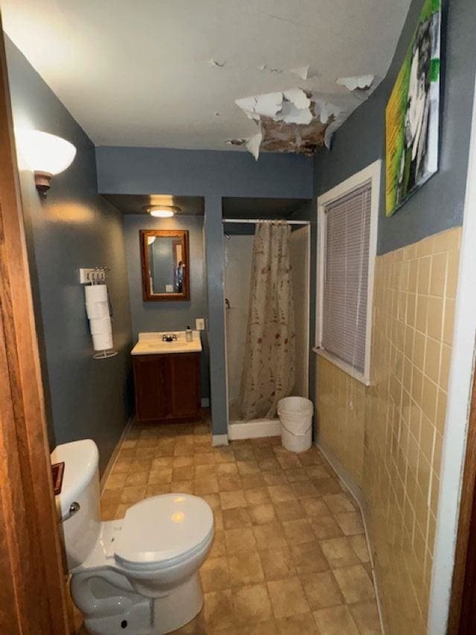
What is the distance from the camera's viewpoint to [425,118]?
35.9 inches

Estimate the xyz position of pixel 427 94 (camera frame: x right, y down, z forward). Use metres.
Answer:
(0.56, -0.66, 0.89)

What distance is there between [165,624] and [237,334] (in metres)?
2.34

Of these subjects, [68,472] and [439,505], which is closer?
[439,505]

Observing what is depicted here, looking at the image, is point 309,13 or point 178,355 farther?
point 178,355

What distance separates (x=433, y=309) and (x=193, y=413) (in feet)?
7.91

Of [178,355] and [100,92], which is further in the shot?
[178,355]

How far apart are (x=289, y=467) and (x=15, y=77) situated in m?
2.69

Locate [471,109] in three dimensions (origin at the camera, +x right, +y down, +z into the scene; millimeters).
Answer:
(559, -496, 725)

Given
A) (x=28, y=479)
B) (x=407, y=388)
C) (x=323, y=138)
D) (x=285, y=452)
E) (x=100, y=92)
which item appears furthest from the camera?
(x=285, y=452)

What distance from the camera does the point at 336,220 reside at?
2156mm

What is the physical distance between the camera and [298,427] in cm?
247

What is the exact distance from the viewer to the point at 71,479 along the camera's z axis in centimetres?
113

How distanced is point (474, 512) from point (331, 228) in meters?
1.90

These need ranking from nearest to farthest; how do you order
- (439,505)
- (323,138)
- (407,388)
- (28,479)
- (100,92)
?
(28,479) → (439,505) → (407,388) → (100,92) → (323,138)

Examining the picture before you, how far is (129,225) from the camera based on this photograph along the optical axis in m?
3.03

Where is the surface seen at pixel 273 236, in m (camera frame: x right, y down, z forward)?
(0.30, -0.69, 2.58)

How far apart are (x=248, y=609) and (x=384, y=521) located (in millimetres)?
715

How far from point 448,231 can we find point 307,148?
5.90 ft

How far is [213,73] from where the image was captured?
1.47m

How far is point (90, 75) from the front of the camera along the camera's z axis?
4.79 ft

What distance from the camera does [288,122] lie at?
6.23 feet

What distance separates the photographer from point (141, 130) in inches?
79.3
